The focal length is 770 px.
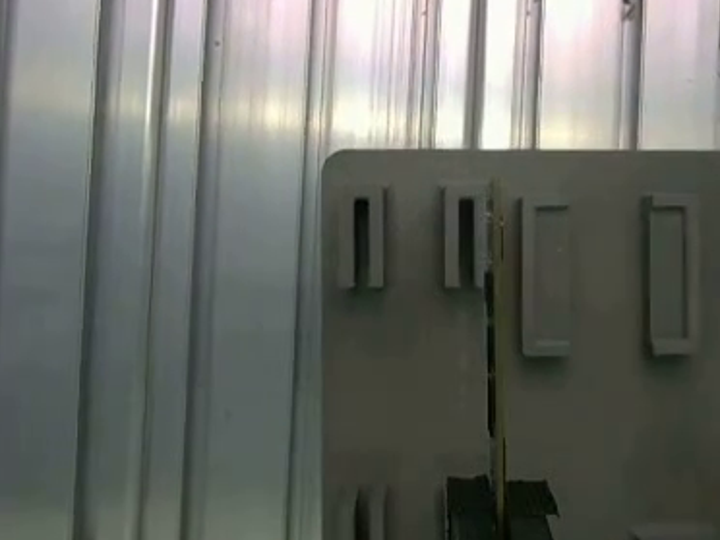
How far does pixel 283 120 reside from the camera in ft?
0.961

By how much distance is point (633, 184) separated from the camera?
0.275m

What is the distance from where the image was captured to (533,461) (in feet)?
0.924

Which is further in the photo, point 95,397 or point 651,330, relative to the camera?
point 95,397

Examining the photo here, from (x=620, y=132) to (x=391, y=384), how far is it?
0.129 metres

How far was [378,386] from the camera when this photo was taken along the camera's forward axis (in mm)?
286

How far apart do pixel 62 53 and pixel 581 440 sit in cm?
24.2

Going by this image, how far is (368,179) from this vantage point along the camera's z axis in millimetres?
282

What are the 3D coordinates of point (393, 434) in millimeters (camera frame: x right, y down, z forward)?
(13, 60, 287)

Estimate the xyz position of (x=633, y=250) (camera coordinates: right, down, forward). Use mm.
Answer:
(101, -7, 276)

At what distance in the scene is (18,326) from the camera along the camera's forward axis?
0.990 ft

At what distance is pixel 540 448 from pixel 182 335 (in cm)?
14.0

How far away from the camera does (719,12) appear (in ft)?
0.913

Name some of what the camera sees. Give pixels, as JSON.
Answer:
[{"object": "thin green stick", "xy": [498, 324]}]

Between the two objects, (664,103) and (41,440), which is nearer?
(664,103)

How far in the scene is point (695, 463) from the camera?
279mm

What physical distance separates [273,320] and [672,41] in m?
0.187
